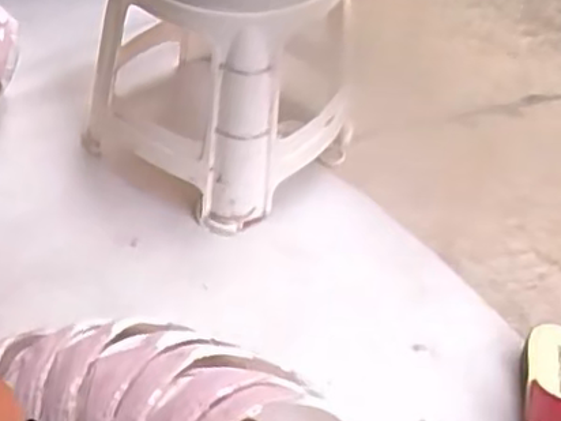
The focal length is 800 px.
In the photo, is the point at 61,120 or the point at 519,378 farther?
the point at 61,120

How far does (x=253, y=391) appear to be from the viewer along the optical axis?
523 millimetres

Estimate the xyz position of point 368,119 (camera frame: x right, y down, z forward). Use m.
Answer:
(0.131, -0.140, 1.231)

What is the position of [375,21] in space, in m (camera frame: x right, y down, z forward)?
(0.162, -0.329, 1.391)

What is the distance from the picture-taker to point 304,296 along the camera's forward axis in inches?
37.16

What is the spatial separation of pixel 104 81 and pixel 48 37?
0.986 feet

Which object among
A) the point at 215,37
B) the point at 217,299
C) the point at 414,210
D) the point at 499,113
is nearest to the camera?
the point at 215,37

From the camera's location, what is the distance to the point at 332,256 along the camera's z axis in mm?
978

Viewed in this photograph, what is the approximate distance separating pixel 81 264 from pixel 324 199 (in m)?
0.321

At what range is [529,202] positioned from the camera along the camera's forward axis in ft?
3.562

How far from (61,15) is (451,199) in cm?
69.4

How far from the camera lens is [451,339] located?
35.84 inches

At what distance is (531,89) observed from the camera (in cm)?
128.6

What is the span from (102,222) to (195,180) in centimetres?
13.2

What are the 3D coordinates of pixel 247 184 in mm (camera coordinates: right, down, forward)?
(-41, -32, 966)

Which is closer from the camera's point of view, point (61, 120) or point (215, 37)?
point (215, 37)

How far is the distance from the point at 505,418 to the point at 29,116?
720mm

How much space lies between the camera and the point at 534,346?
0.888 metres

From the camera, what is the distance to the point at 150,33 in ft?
3.643

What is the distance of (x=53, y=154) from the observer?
3.465ft

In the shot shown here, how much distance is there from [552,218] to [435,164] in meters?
0.164

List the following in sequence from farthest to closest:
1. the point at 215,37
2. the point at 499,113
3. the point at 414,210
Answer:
the point at 499,113 → the point at 414,210 → the point at 215,37

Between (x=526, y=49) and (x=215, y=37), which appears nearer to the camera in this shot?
(x=215, y=37)
